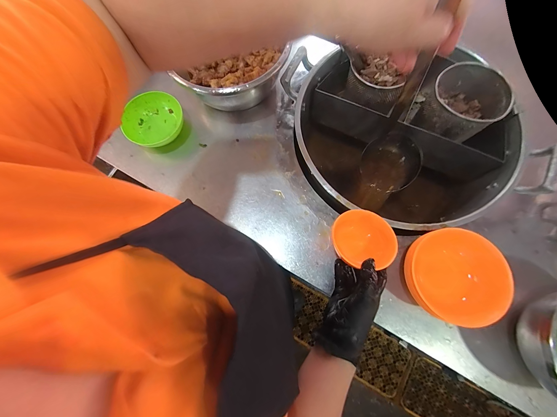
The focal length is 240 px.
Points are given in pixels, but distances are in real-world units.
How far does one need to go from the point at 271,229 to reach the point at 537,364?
1.662 ft

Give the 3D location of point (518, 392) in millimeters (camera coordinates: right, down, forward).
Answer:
(423, 325, 415)

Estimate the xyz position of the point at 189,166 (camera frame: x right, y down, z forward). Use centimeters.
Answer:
(-20.2, -9.5, 53.4)

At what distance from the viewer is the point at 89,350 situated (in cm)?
13.3

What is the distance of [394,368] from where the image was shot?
1.23 metres

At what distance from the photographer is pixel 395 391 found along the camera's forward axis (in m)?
1.22

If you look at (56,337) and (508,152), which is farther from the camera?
(508,152)

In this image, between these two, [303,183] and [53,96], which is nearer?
[53,96]

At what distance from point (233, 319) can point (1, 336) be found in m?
0.16

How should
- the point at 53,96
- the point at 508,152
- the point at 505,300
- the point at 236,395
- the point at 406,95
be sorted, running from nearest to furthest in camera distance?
the point at 53,96 → the point at 236,395 → the point at 406,95 → the point at 505,300 → the point at 508,152

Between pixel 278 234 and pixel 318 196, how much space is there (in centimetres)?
12.0

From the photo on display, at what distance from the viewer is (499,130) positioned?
512 mm

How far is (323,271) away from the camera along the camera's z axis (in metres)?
0.47

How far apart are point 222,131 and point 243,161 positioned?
0.300 feet

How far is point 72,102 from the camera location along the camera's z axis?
17.5cm

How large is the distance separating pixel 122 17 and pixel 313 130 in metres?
0.58

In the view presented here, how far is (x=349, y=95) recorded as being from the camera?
57.7 centimetres

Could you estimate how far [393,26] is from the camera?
0.20 m

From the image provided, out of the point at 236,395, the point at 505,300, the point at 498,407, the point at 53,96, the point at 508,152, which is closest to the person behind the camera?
the point at 53,96

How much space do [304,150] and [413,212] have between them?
39.7 cm

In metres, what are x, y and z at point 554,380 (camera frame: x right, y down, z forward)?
(0.431, 0.269, 0.369)

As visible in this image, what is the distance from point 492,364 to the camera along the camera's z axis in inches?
18.17

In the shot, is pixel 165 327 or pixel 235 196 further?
pixel 235 196
